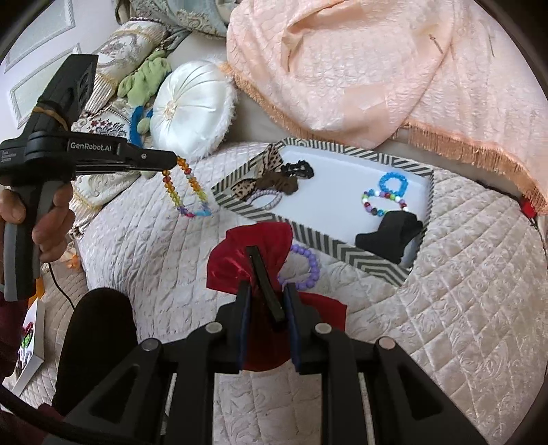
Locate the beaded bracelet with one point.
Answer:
(187, 187)

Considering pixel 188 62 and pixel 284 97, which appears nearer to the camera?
pixel 284 97

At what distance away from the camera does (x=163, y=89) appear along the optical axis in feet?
1.788

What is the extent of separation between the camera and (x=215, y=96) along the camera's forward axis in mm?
482

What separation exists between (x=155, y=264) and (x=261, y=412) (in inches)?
10.55

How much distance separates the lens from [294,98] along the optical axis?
395 mm

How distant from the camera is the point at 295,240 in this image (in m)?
0.277

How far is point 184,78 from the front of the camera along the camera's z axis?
1.570 feet

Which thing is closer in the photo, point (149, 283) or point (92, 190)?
point (149, 283)

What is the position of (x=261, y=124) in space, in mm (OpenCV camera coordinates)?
(-12, -343, 594)

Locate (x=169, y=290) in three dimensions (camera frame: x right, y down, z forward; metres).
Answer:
(-0.132, 0.078, 0.262)

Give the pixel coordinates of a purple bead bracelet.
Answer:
[308,267]

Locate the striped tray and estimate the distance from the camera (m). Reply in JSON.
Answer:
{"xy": [363, 261], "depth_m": 0.207}

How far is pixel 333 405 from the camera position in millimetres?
41

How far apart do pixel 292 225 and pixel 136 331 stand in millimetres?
266

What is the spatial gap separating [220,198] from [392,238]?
0.275 meters

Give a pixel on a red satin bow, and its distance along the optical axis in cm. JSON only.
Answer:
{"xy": [250, 253], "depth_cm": 12.9}

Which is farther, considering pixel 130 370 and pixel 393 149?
pixel 393 149

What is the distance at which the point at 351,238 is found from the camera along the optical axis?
0.842 ft

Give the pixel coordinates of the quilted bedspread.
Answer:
[462,308]

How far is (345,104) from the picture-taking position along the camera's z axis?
358 millimetres

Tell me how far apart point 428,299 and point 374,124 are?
341 mm
